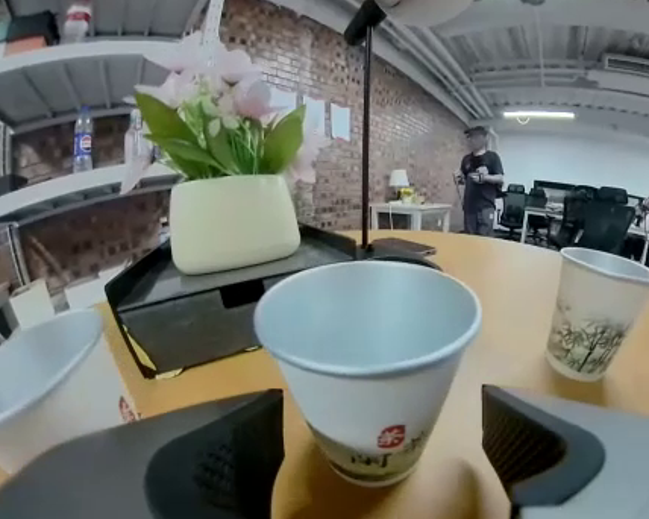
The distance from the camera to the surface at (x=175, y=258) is 19.0 centimetres.
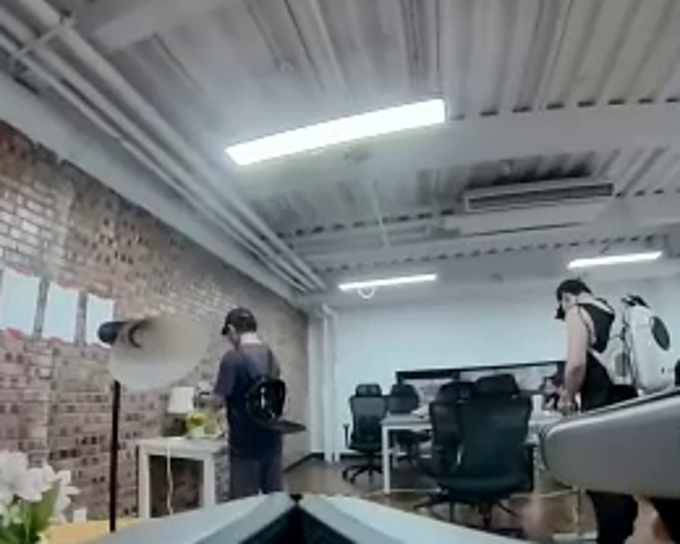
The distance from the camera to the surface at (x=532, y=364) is 487.0 centimetres.
